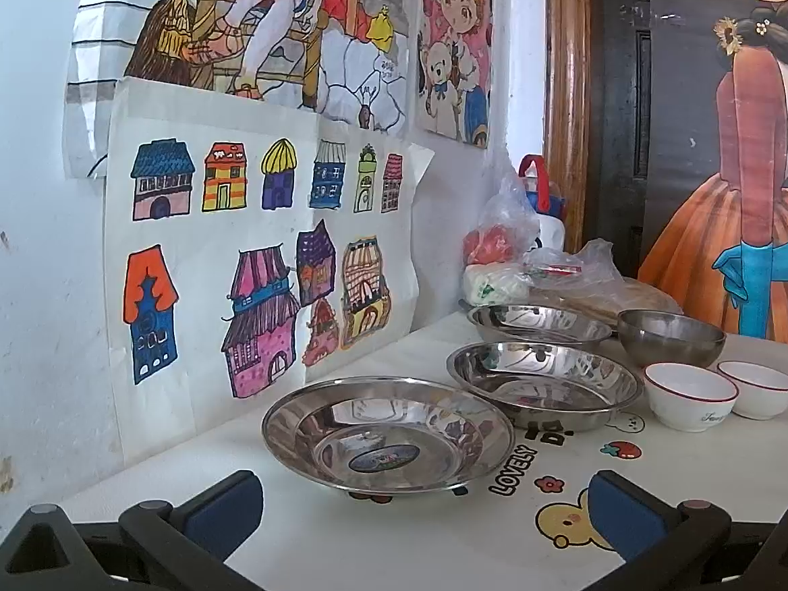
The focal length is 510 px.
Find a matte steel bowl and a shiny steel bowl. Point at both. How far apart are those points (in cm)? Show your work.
Matte steel bowl: at (654, 337), depth ≈ 48.6 cm
Shiny steel bowl: at (387, 435), depth ≈ 36.0 cm
Gap across the image ≈ 27.5 cm
Depth gap = 48.6 - 36.0 = 12.6 cm
Distance = sqrt(gap across the image^2 + depth gap^2) = sqrt(27.5^2 + 12.6^2) = 30.2 cm
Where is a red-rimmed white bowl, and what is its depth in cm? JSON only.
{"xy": [691, 399], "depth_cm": 35.9}
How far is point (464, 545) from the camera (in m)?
0.253
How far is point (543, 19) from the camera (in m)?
0.732
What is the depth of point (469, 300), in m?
0.693
